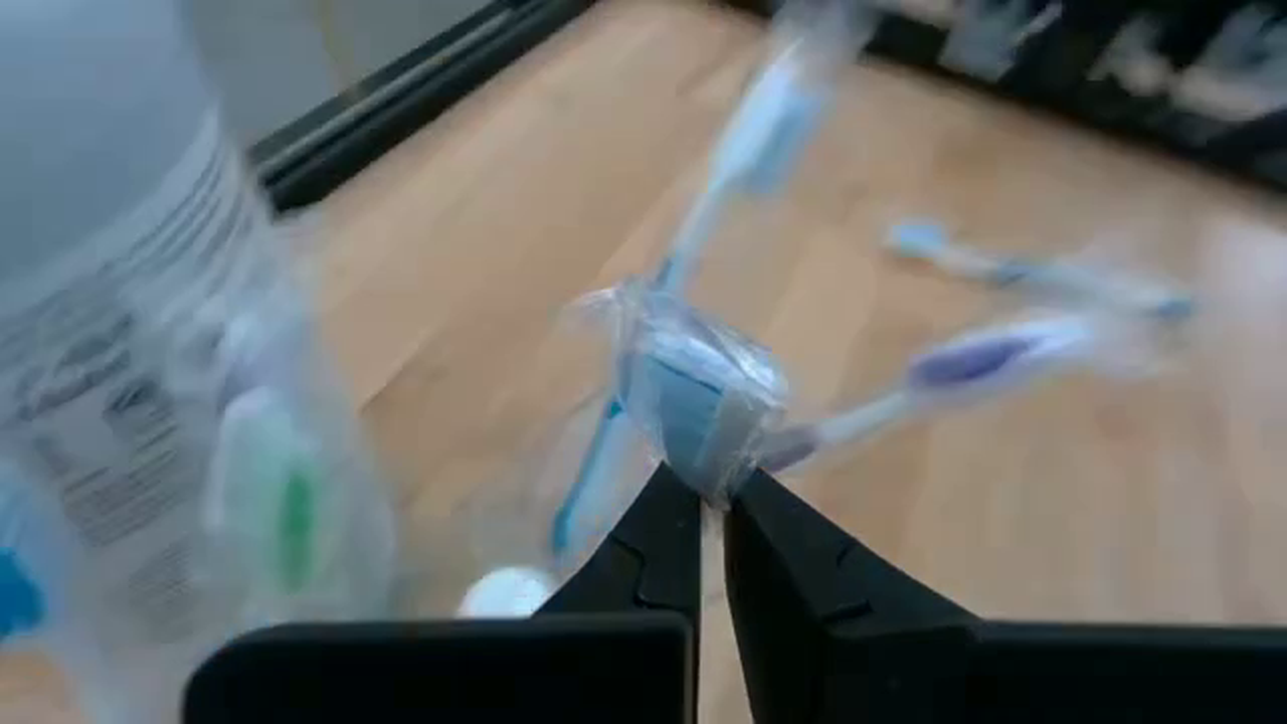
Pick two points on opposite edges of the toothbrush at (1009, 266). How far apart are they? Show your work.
True span ≈ 18.4 cm
Edges: (891, 234), (1190, 315)
Span in the image = sqrt((1190 - 891)^2 + (315 - 234)^2) = 310 px
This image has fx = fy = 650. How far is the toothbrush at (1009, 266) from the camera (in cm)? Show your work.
Distance from the camera = focal length * true span / span in the image = 650 * 18.4 / 310 = 38.6 cm
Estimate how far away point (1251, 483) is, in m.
0.316
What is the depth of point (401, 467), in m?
0.271
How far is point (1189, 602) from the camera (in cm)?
27.4
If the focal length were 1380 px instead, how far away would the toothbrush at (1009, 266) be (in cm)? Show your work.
Distance from the camera = focal length * true span / span in the image = 1380 * 18.4 / 310 = 81.9 cm
